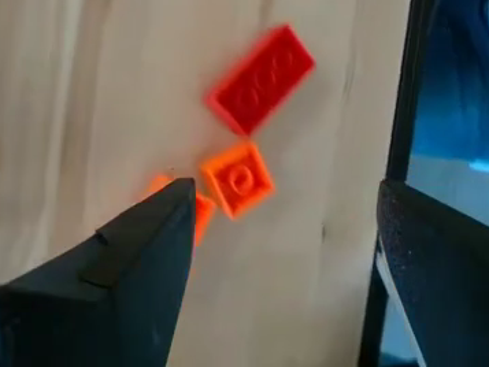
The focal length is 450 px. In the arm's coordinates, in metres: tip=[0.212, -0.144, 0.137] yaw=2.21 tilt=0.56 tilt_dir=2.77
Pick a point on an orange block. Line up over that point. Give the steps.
Orange block: at (233, 170)
Spot straight below the gripper: (142, 144)
Offset right in the image ≈ 0.049 m
Offset up in the image ≈ -0.016 m
Image right, in the arm's axes = (cos(yaw), sin(yaw)) = (cos(2.21), sin(2.21)) = (-0.597, 0.803)
Image up, in the arm's axes = (-sin(yaw), cos(yaw)) = (-0.803, -0.597)
Move = offset right × image right + offset up × image up = 0.049 × (-0.597, 0.803) + (-0.016) × (-0.803, -0.597) = (-0.016, 0.049) m
Goal = tip + move = (0.212, -0.144) + (-0.016, 0.049) = (0.196, -0.095) m
Length of the move = √((-0.016)² + 0.049²) = 0.052 m
Lined up to begin with (within 0.02 m)? 0.052 ≥ 0.02, so no
